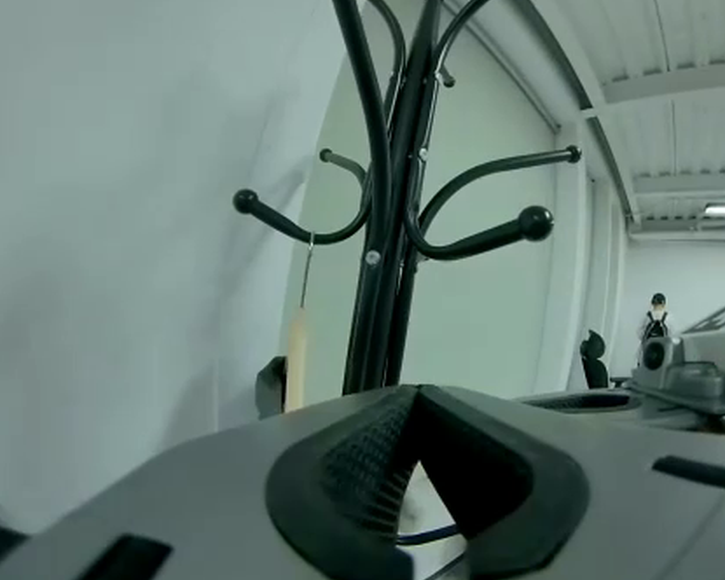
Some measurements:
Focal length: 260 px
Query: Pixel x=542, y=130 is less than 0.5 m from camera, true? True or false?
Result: False.
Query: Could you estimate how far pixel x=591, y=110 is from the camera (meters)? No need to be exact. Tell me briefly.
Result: Along the camera's viewing axis, pixel x=591, y=110 is 1.14 m out.
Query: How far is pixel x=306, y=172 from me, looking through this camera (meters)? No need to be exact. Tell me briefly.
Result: From the lens, pixel x=306, y=172 is about 0.43 m away.
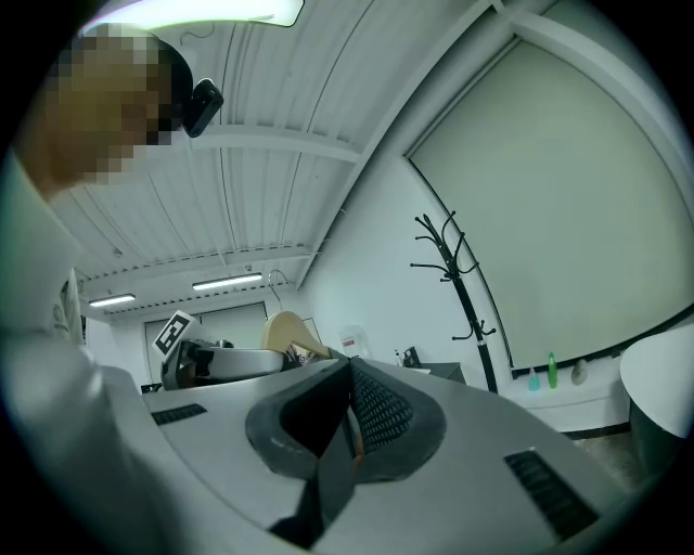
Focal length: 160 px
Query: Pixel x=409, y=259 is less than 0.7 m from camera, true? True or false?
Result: False.
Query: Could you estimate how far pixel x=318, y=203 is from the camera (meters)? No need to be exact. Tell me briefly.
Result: Along the camera's viewing axis, pixel x=318, y=203 is 2.08 m out.
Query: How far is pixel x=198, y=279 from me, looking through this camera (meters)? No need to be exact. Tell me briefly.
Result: From the lens, pixel x=198, y=279 is about 2.59 m away.
